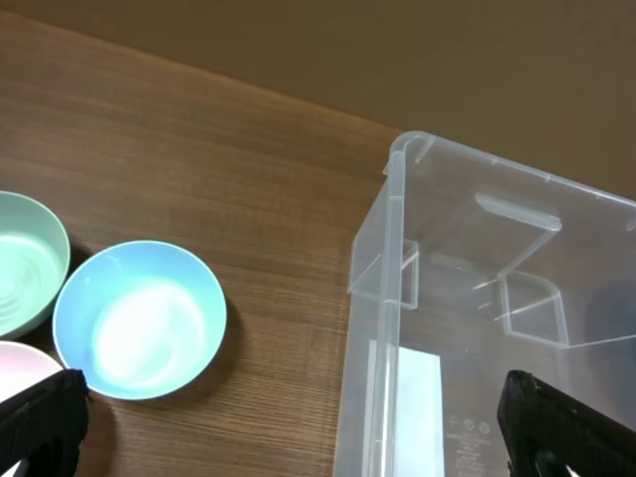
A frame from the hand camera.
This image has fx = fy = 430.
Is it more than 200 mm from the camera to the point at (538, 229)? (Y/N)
Y.

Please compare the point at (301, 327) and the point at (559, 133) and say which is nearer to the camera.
point at (301, 327)

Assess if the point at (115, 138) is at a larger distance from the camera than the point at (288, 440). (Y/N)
Y.

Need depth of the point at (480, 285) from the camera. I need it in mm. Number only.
463

